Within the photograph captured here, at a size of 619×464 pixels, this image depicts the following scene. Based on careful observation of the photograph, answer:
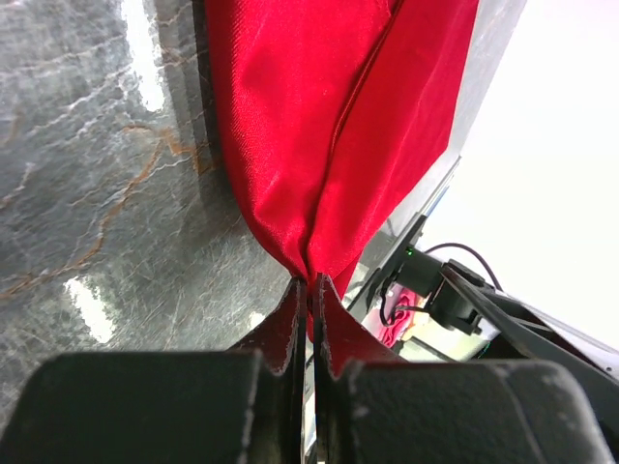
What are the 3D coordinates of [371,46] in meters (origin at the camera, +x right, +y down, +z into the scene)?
(0.026, -0.085, 0.172)

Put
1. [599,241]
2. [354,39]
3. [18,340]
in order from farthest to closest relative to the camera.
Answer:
[599,241] → [354,39] → [18,340]

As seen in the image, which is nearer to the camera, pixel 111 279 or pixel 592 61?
pixel 111 279

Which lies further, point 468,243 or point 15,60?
point 468,243

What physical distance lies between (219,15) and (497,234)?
0.849 metres

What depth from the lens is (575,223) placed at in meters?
0.712

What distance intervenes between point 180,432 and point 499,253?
3.043 ft

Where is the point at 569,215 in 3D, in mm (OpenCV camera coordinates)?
(482, -35, 712)

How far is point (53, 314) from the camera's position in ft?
0.304

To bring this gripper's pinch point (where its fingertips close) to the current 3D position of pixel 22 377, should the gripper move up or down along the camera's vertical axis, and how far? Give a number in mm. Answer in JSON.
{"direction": "down", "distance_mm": 17}

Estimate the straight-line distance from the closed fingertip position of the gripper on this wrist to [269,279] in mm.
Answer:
57

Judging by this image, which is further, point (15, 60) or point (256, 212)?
point (256, 212)

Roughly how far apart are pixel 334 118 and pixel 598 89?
61.7cm

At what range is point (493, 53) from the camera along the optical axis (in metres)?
0.498

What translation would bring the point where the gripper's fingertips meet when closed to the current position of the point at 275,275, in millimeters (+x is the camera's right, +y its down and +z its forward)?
(-20, 4, 58)

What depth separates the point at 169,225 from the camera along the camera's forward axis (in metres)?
0.114

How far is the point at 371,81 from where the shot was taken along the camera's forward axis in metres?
0.176

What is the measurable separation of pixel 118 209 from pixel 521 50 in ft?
2.265

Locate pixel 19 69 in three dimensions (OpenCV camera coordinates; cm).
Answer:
(-5.0, -2.8, 6.3)

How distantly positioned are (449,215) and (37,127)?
0.866m

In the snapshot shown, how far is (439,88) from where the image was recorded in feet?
0.866

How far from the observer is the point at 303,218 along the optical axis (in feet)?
0.518

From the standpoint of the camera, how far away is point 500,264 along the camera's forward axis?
86.6 cm

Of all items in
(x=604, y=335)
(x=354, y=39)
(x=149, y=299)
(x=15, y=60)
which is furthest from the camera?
(x=604, y=335)

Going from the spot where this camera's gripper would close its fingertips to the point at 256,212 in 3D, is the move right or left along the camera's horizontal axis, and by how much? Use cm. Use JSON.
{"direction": "left", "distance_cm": 1.9}

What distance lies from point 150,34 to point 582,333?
0.980 m

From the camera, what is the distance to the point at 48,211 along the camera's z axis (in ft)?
0.260
